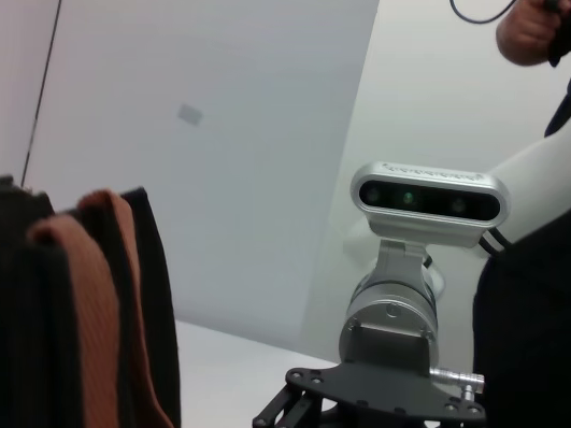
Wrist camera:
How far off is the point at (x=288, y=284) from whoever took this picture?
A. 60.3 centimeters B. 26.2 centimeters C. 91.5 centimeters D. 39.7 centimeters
C.
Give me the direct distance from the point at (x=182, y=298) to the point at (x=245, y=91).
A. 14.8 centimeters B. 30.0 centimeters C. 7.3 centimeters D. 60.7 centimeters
B.
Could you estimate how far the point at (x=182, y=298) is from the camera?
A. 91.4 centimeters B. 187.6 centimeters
A.
